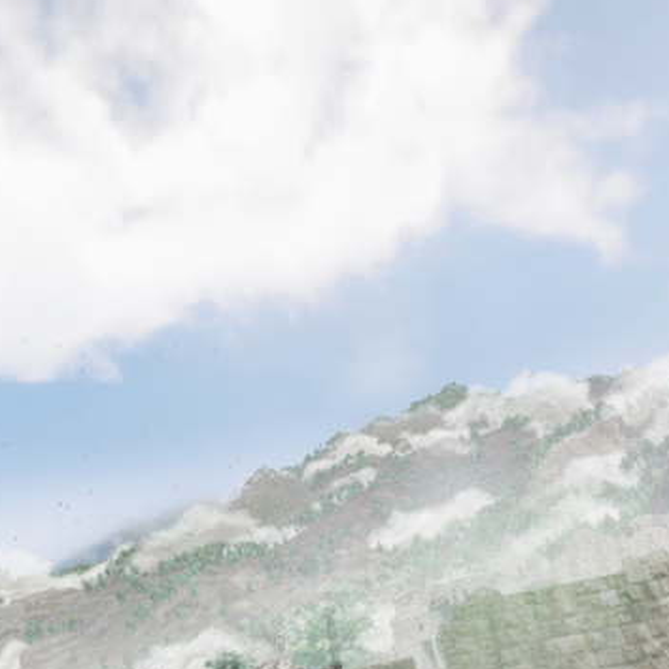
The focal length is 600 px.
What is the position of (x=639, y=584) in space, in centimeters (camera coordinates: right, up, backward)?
(713, -588, -1258)

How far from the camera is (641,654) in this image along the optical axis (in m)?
12.0

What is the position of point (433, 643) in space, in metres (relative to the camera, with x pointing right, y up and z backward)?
(11.94, -37.28, -66.47)

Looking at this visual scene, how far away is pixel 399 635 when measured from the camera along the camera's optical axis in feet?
227

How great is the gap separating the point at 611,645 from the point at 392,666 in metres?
23.0

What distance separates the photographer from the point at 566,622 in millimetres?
12958

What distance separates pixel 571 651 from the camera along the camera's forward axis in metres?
12.6

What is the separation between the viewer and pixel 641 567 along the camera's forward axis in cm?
1263

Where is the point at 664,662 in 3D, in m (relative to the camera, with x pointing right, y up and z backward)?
(7.40, -7.39, -11.78)

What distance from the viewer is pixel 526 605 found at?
529 inches

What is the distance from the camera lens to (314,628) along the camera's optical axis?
71.2m

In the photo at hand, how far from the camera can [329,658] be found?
69.6m

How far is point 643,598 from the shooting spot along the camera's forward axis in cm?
1244
